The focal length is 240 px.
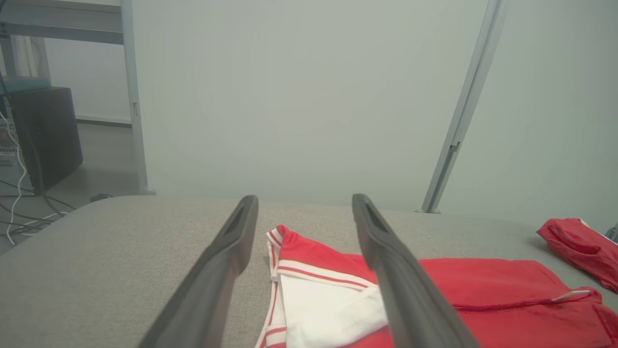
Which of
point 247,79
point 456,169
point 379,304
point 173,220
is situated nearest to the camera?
point 379,304

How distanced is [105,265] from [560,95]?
1287 millimetres

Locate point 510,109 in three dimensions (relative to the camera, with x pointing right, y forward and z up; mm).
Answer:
(680, 777, 250)

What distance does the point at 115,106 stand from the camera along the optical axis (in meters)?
2.346

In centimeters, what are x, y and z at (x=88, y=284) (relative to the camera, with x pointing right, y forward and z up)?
(-24.4, 24.8, -11.1)

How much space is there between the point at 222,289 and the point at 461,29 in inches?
35.74

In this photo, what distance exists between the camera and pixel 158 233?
1.144 feet

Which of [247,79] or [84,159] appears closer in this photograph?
[247,79]

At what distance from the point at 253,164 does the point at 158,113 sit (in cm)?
29.6

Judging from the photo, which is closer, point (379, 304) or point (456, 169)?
point (379, 304)

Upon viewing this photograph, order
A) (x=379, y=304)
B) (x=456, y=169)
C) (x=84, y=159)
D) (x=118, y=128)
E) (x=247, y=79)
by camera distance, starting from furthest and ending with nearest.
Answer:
(x=118, y=128) > (x=84, y=159) > (x=456, y=169) > (x=247, y=79) > (x=379, y=304)

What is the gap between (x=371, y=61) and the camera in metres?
0.672

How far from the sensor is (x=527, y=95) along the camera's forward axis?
0.765 m

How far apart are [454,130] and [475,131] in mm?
80

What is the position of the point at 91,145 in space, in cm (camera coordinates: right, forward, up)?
(-182.8, 191.4, 32.3)

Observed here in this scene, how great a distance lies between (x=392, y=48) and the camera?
0.667m

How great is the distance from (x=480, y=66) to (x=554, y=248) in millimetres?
569

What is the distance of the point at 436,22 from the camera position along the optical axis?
0.657 metres

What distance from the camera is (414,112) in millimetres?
742

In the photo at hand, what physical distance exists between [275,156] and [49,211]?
1127mm

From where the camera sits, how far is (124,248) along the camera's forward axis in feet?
1.009

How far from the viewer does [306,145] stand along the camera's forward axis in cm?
73.6
